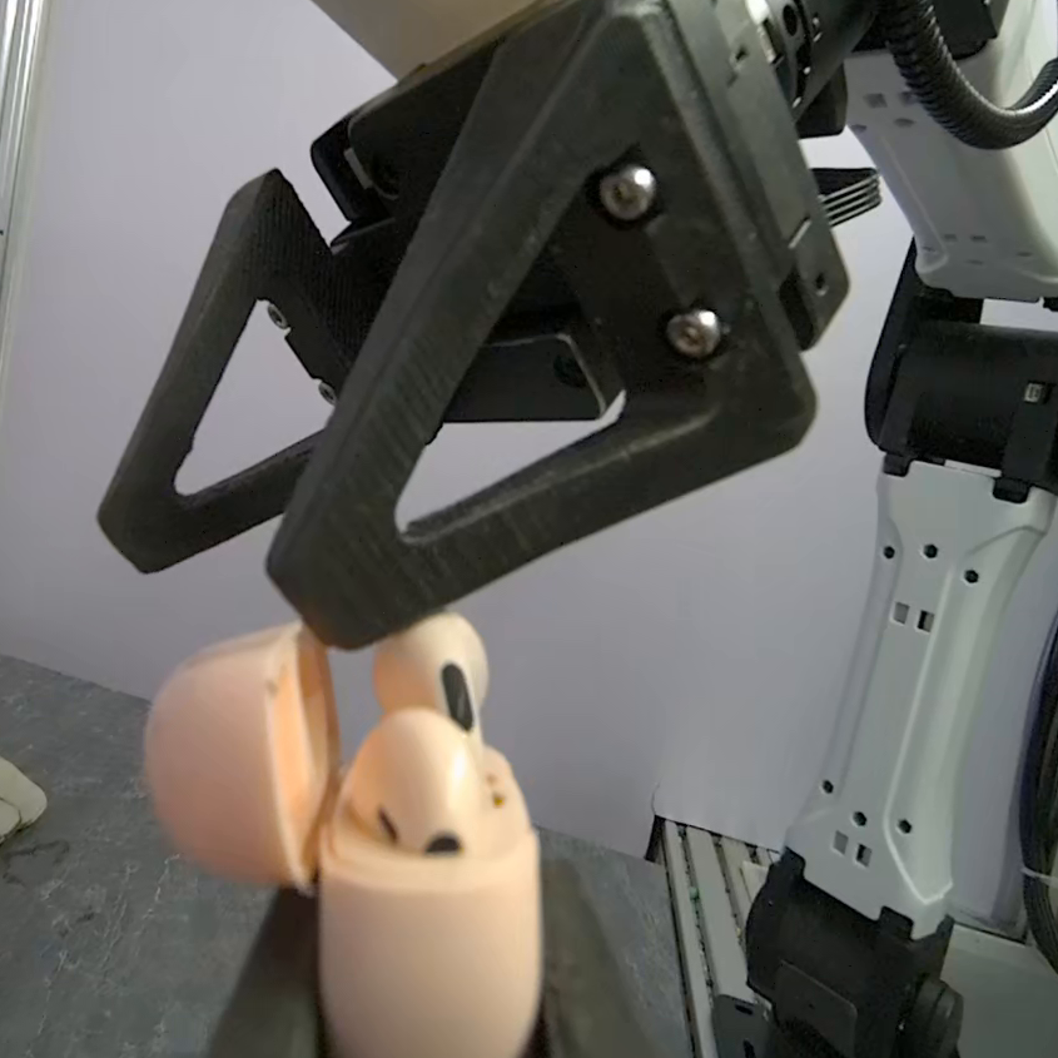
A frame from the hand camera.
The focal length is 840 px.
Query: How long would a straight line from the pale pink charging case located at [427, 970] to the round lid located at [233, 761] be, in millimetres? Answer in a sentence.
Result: The distance of the pale pink charging case located at [427, 970] from the round lid located at [233, 761] is about 24 millimetres.
